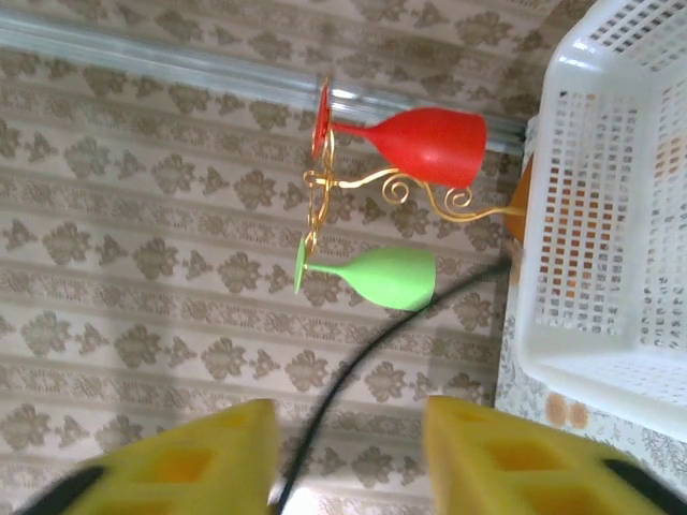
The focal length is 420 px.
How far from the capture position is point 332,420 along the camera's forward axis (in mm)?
689

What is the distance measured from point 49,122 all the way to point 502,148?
76.3 cm

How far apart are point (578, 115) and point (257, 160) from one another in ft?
1.567

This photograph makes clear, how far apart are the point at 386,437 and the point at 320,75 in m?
0.609

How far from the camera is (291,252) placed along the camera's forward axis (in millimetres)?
702

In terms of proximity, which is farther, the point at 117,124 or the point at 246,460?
the point at 117,124

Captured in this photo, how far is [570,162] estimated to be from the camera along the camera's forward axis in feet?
1.415

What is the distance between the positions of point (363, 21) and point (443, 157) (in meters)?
0.250

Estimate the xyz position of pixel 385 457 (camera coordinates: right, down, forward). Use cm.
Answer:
(6.5, 33.4, 69.5)

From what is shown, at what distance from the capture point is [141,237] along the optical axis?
67.0 cm

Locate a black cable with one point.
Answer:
[342,377]

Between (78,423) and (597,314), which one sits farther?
(78,423)

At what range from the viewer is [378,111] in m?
0.721

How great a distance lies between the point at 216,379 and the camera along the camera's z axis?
669 mm

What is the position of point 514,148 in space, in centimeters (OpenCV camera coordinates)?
(30.3, -19.6, 75.2)

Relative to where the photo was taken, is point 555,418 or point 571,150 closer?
point 571,150

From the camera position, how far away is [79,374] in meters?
0.640

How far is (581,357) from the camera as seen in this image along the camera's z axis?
1.272 feet
